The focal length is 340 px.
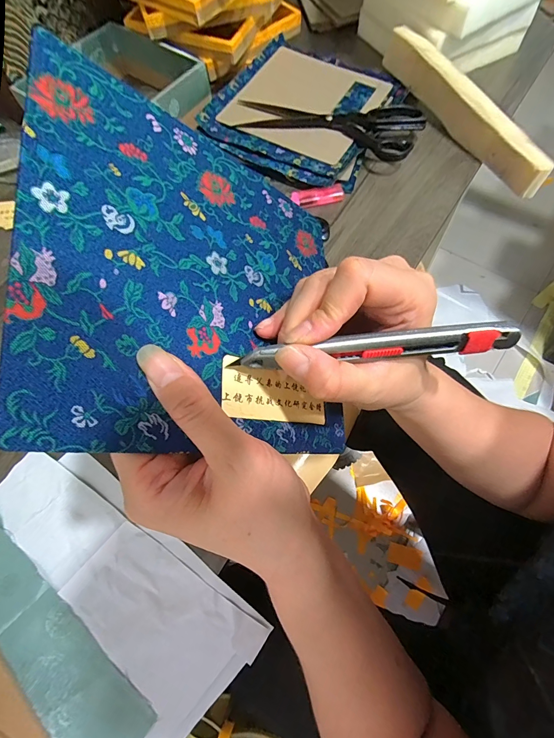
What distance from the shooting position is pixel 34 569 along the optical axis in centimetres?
27.7

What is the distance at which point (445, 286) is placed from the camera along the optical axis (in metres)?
1.298

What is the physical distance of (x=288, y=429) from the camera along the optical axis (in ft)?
0.638

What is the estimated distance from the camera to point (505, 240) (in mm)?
1401

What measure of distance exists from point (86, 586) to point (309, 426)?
0.239m

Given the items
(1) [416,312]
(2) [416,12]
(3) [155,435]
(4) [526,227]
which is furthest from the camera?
(4) [526,227]

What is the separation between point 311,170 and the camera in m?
0.466

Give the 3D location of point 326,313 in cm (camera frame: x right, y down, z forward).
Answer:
(2.3, -2.4, 16.6)

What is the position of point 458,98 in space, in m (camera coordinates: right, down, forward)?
(0.227, -0.328, 0.473)

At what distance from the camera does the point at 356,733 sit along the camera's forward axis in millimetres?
184

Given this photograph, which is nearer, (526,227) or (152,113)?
(152,113)

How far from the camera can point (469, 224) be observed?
55.87 inches

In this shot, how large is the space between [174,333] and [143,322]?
0.014 meters

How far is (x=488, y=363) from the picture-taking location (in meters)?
1.104

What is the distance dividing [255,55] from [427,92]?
252 mm

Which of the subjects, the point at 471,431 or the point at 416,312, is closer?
the point at 416,312

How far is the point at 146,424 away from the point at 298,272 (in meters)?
0.144

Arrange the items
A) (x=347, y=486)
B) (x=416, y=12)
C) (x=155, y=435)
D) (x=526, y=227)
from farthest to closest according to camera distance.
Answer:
(x=526, y=227) > (x=347, y=486) > (x=416, y=12) > (x=155, y=435)

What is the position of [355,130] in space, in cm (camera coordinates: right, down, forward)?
(10.1, -29.5, 48.2)

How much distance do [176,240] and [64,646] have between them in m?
0.314

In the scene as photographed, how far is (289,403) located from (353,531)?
0.853m

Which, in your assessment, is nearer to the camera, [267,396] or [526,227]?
[267,396]

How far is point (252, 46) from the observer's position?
0.558 metres
